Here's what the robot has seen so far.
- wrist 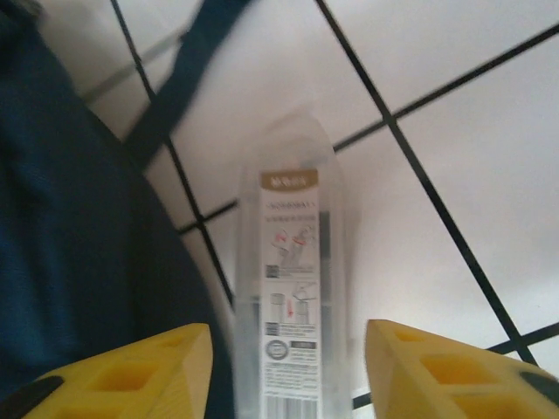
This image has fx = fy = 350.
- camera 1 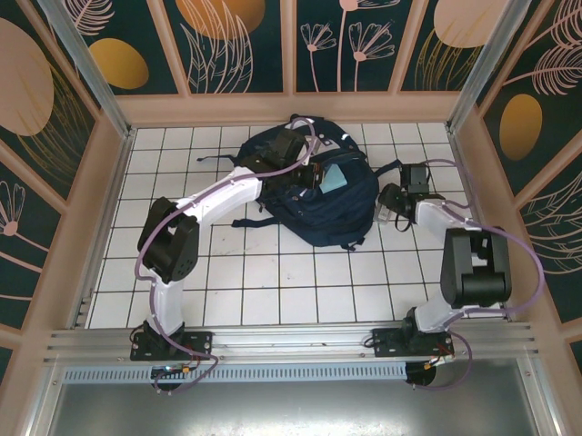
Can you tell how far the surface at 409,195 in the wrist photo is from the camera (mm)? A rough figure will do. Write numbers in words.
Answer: one hundred forty-four millimetres
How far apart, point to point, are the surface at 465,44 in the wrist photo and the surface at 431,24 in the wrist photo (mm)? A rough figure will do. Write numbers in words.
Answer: seventeen millimetres
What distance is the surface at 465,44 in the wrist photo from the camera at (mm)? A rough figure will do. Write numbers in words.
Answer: one hundred forty-four millimetres
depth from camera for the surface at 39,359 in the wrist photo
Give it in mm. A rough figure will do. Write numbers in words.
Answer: ninety-seven millimetres
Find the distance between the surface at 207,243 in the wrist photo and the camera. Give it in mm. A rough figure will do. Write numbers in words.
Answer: one hundred sixty-eight millimetres
